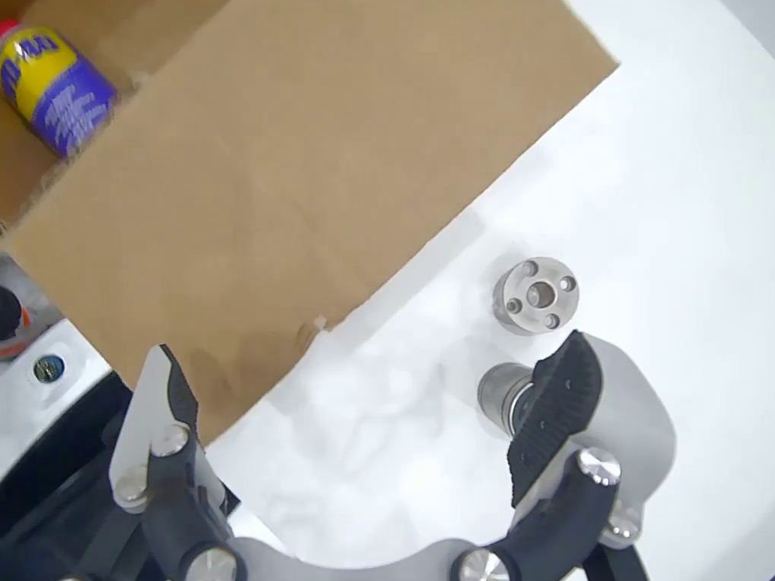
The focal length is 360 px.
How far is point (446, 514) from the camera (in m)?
0.301
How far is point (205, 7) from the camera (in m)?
0.288
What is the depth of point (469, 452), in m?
0.298
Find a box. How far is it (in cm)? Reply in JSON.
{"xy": [318, 104], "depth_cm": 14.2}
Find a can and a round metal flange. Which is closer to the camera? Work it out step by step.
Can: pixel (41, 73), depth ~ 23.6 cm
Round metal flange: pixel (537, 296), depth ~ 27.4 cm
Comparison: 23.6 < 27.4
Answer: can
